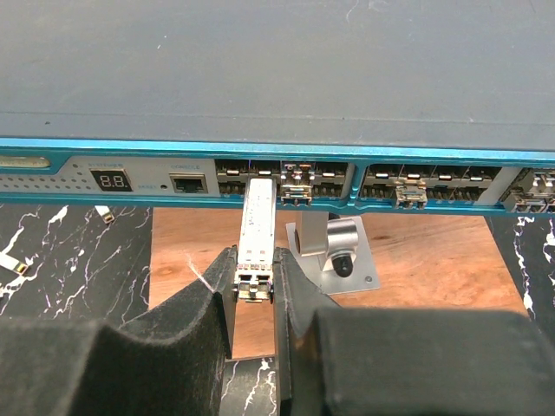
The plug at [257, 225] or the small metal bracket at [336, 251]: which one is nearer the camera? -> the plug
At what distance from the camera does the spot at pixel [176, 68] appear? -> 18.3cm
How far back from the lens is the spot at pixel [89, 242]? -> 47.7cm
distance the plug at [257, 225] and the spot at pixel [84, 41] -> 14.4cm
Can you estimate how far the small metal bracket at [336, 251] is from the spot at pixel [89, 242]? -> 31.2cm
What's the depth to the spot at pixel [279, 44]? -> 19.8cm
